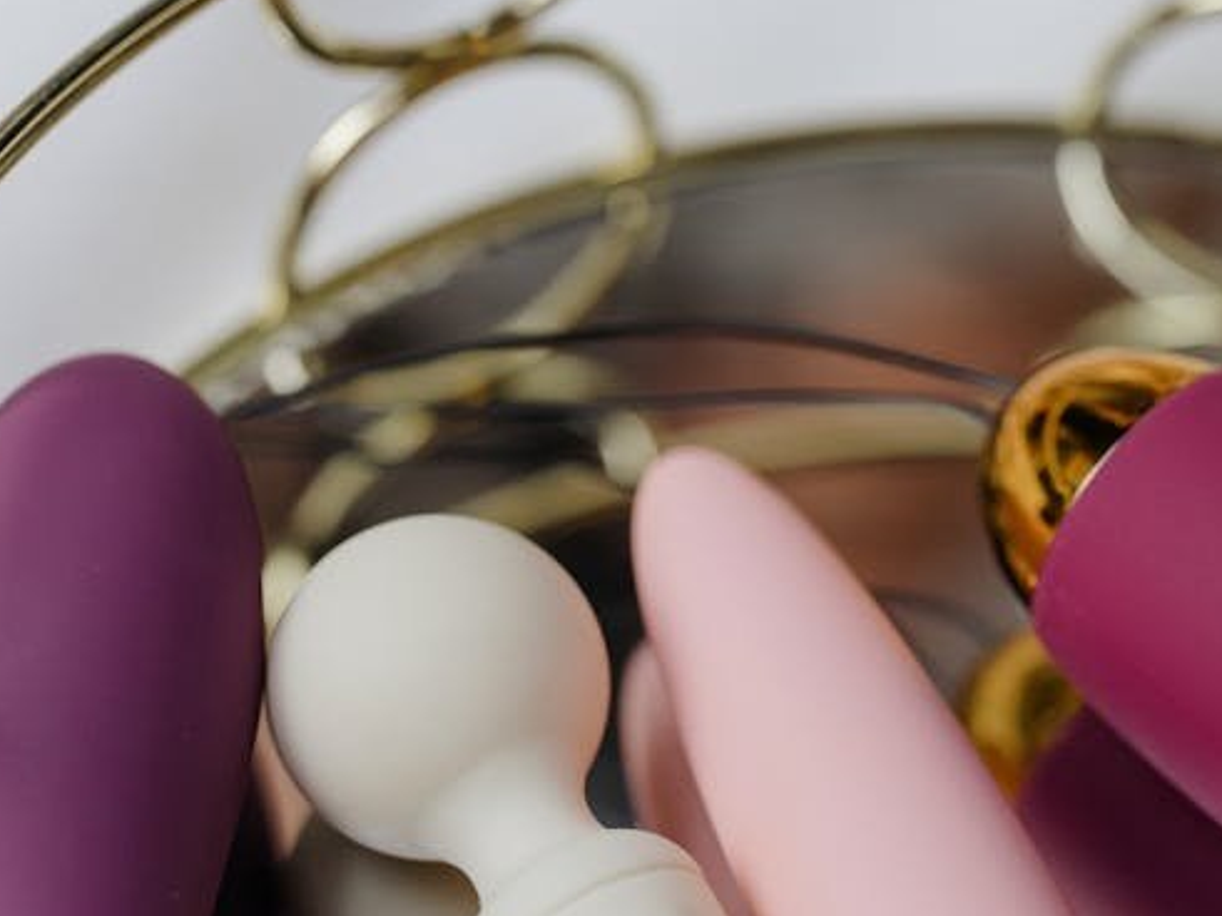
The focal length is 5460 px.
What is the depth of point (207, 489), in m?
0.517
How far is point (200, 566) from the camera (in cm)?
51.0
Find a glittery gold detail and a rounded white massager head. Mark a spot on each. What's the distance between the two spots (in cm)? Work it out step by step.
Glittery gold detail: at (1063, 441), depth ~ 51.7 cm
Rounded white massager head: at (441, 693), depth ~ 50.1 cm
Difference across the image ~ 6.3 cm
Depth difference = 51.7 - 50.1 = 1.6 cm
Distance = sqrt(difference across the image**2 + depth difference**2) = sqrt(6.3**2 + 1.6**2) = 6.5 cm
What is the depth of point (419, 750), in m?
0.501
